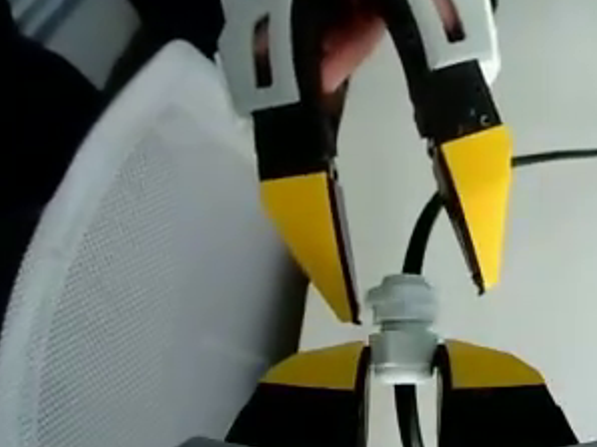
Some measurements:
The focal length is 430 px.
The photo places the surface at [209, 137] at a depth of 0.34 m.
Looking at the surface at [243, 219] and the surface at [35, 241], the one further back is the surface at [243, 219].
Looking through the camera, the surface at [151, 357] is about 0.29 m away.
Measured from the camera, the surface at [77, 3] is 1.20 m away.
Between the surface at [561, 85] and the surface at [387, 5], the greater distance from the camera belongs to the surface at [561, 85].
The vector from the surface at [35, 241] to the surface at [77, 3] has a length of 1.35 m.
